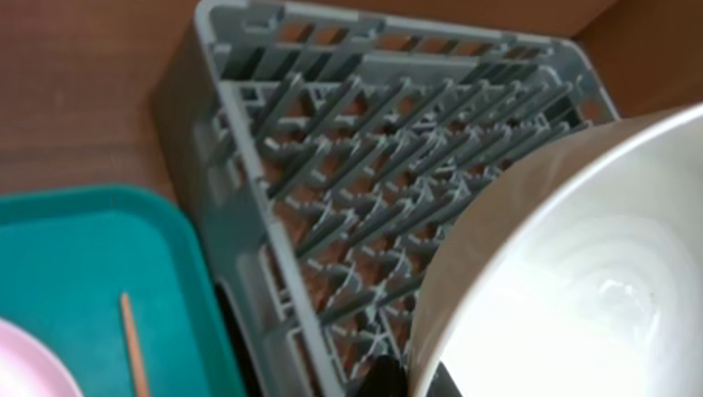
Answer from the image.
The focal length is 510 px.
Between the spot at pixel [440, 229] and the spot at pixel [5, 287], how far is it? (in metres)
Around 0.325 metres.

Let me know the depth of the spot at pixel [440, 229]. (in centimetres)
About 47.3 centimetres from the camera.

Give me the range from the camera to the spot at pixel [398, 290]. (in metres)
It's about 0.417 metres away.

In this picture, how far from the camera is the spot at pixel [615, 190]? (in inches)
Around 4.1 inches.

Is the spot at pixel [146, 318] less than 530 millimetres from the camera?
yep

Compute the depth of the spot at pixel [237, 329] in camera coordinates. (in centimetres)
Approximately 34.1 centimetres.

